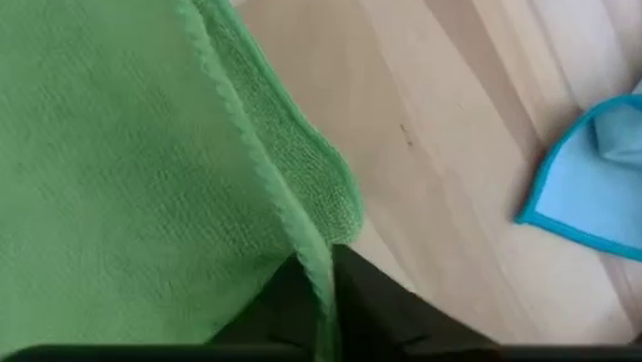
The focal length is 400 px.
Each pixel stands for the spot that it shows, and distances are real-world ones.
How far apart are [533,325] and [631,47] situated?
0.154 meters

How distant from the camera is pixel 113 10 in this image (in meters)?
0.131

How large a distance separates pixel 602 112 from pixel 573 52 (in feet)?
0.107

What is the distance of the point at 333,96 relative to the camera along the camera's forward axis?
0.550 feet

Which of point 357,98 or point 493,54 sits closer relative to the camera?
point 357,98

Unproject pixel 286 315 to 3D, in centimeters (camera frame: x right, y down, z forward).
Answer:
(-0.6, 2.2, 6.6)

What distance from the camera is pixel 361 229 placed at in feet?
0.587

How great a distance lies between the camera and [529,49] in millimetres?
200

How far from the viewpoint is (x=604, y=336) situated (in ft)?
0.788

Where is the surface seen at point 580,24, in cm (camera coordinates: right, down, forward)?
(12.7, -7.7, 20.9)

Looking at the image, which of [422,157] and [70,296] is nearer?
[70,296]

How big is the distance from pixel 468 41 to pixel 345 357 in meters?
0.155

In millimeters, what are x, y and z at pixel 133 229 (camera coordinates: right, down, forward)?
(-70, 18, 145)

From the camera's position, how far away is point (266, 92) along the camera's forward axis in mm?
154

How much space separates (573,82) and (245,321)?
0.215 m

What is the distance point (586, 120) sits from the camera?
0.660 feet

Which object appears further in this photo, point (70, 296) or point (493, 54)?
point (493, 54)

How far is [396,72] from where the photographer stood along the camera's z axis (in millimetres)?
177

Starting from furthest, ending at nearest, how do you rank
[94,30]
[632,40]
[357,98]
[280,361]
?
[632,40] > [357,98] > [94,30] > [280,361]

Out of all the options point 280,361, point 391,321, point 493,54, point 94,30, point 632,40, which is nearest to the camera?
point 280,361

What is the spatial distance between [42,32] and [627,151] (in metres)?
0.260

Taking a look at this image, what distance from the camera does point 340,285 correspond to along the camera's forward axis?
0.087 metres

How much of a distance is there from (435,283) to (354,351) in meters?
0.128
